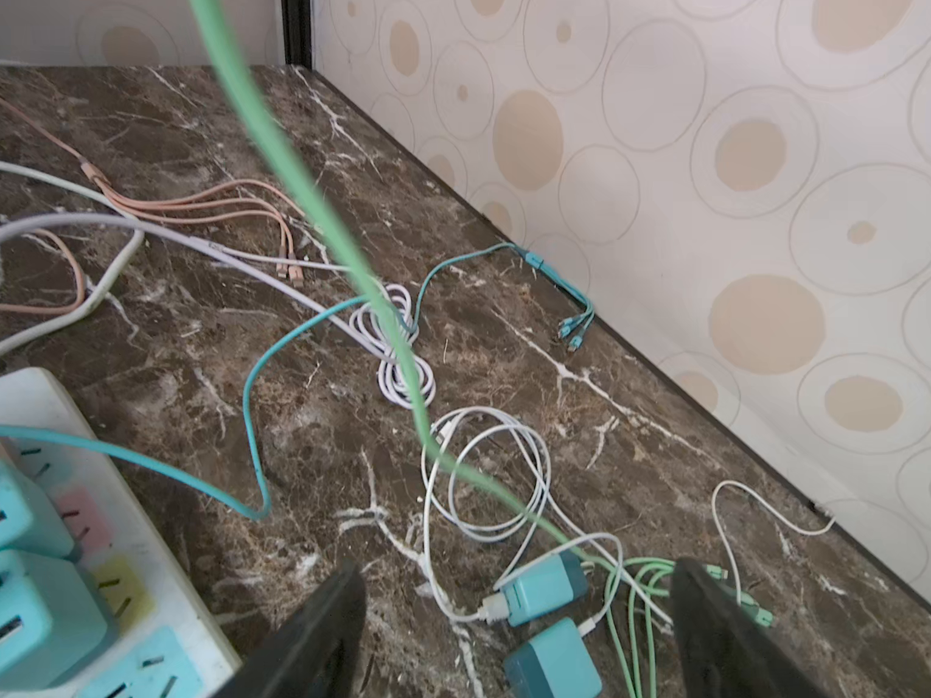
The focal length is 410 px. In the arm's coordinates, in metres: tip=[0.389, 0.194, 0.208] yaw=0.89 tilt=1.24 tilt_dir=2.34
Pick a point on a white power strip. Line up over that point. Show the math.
White power strip: pixel (123, 523)
Where the gripper would land: (397, 684)
Gap right in the picture ≈ -0.153 m
Gap up in the picture ≈ 0.055 m
Picture right, in the arm's axes = (cos(yaw), sin(yaw)) = (cos(0.89), sin(0.89)) = (0.629, 0.777)
Picture up, in the arm's axes = (-sin(yaw), cos(yaw)) = (-0.777, 0.629)
Move = gap right · picture right + gap up · picture up = -0.153 · (0.629, 0.777) + 0.055 · (-0.777, 0.629) = (-0.139, -0.084) m
New position = tip + move = (0.389, 0.194) + (-0.139, -0.084) = (0.250, 0.110) m
Length of the move = √((-0.139)² + (-0.084)²) = 0.162 m
Lined up already (within 0.02 m)? 0.162 ≥ 0.02, so no
